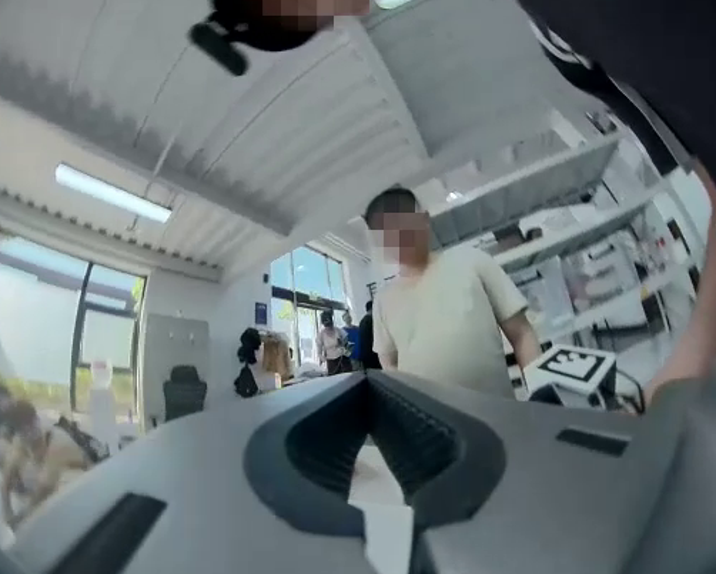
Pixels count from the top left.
How much farther from the camera is the surface at (218, 371) than the surface at (391, 154)?
Answer: That's about 3.5 ft.
Does the camera see the surface at (343, 97) at a greater distance than the surface at (317, 79)? Reply YES or NO.
Answer: YES.
Ranking the surface at (357, 67) and the surface at (303, 210) by distance from the camera, which comes out farther?
Answer: Farther: the surface at (303, 210)
Checking: how far is the surface at (227, 164) from the surface at (317, 79)?
Answer: Best guess: 3.8 ft.
